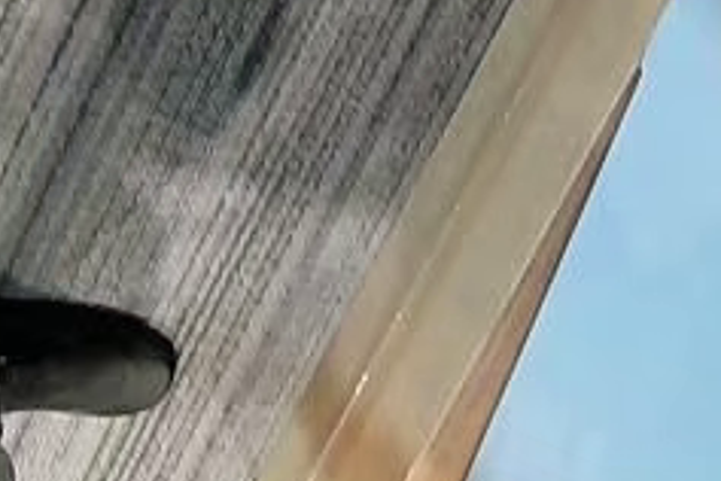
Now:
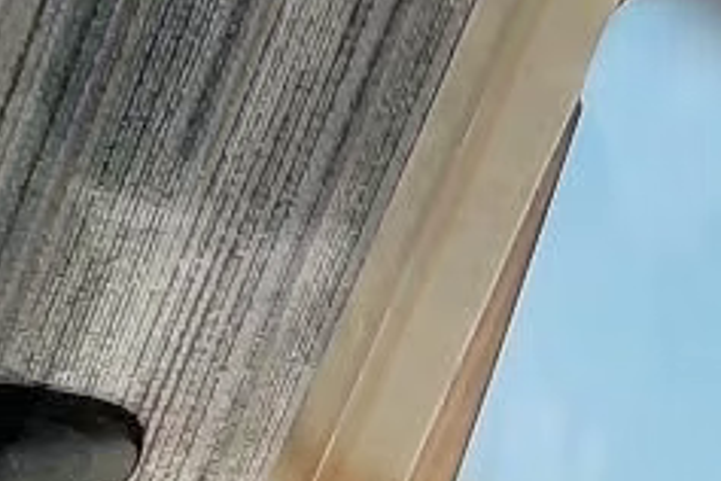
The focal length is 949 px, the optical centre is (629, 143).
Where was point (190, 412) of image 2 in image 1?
[222, 342]
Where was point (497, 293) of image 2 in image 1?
[543, 248]
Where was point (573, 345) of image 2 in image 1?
[621, 302]
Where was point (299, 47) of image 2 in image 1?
out of view
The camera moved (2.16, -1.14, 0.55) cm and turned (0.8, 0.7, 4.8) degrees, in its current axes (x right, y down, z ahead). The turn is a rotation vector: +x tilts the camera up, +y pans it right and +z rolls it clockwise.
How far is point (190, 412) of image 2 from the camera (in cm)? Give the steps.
Same point in image 1: (222, 342)
Lens distortion: small
Corrected for the turn = (222, 342) rotated by (-0.8, -0.7, -4.8) degrees = (226, 391)
Parallax in x = 226 - 190 = 36 px
Pixels from centre = 226 - 629 = -403 px
Depth = (focal length × move right - pixels from centre × move ahead) / parallax = (949 × 2.16 - (-403) × 0.55) / 36 = (2049.84 - (-221.65)) / 36 = 2271.49 / 36 = 63.1 cm
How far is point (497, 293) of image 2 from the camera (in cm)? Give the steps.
Same point in image 1: (543, 248)
Lens distortion: small
Corrected for the turn = (543, 248) rotated by (-0.8, -0.7, -4.8) degrees = (541, 269)
Parallax in x = 541 - 497 = 44 px
Pixels from centre = 541 - 629 = -88 px
Depth = (focal length × move right - pixels from centre × move ahead) / parallax = (949 × 2.16 - (-88) × 0.55) / 44 = (2049.84 - (-48.4)) / 44 = 2098.24 / 44 = 47.7 cm
